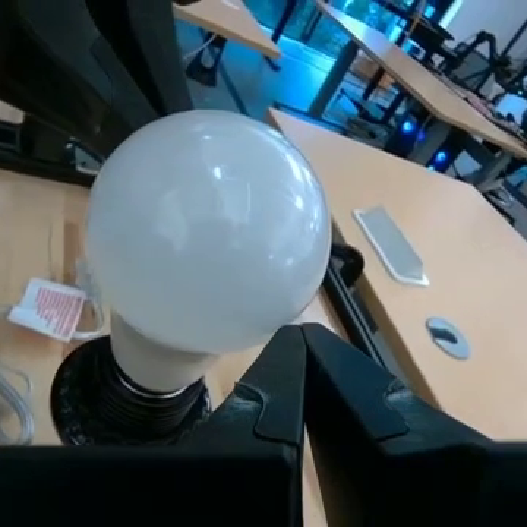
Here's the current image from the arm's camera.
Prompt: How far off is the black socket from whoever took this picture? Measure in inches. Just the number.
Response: 5.6

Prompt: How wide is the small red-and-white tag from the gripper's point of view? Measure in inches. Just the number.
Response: 2.0

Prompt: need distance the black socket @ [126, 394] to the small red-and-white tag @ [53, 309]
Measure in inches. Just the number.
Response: 11.9

